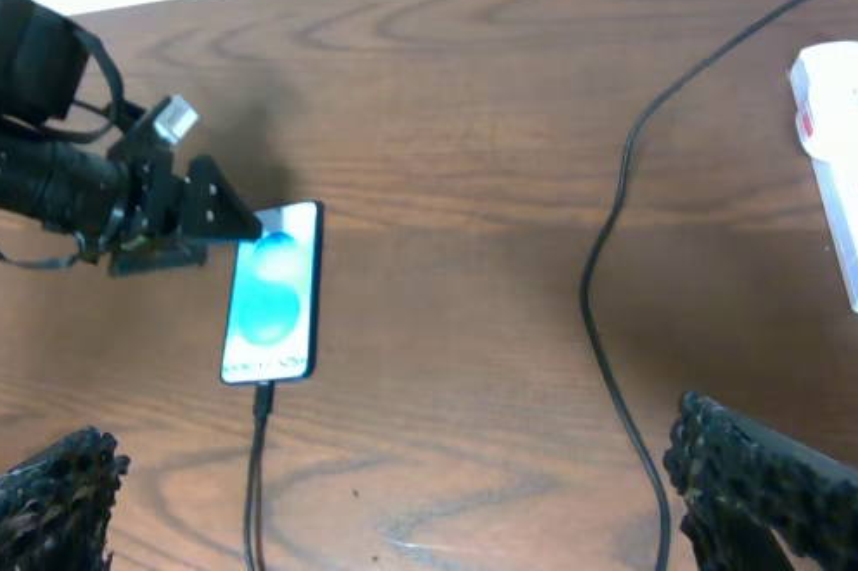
### To get the phone more centred, should the arm rotate the camera a bit right? Format: JSON
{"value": "no"}

### As a diptych made by cutting this image in two, which panel omits the phone, right or left? Format: JSON
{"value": "right"}

